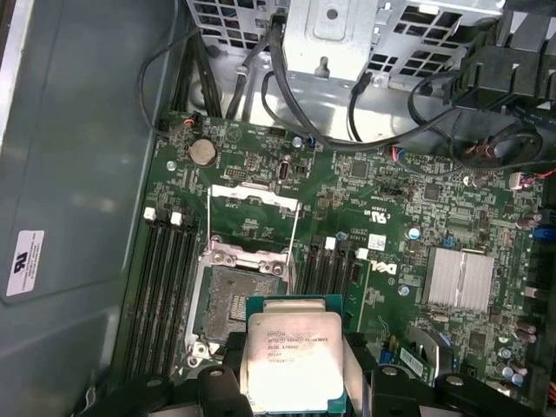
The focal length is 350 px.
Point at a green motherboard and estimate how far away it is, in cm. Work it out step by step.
Position in the image: (244, 187)
Opposite edges: (135, 247), (523, 301)
Span in the image = √((523 − 135)² + (301 − 247)²) = 392 px
Real span ≈ 30.1 cm
Distance = focal length × real span ÷ span in the image = 350 × 30.1 ÷ 392 = 26.9 cm
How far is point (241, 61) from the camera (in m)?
0.292
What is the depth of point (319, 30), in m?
0.191
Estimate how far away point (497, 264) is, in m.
0.261
